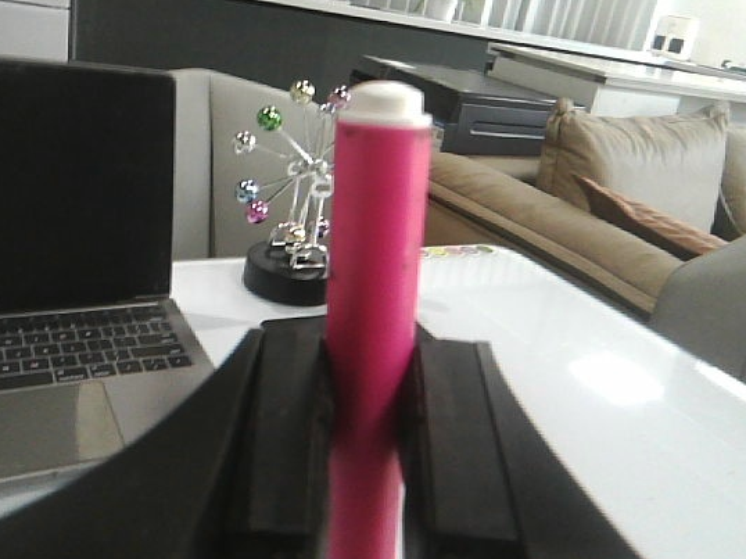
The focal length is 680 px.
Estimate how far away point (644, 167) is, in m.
1.814
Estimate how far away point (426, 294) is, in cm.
76.4
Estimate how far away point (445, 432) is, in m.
0.088
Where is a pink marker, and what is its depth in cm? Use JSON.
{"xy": [383, 132], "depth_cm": 9.4}
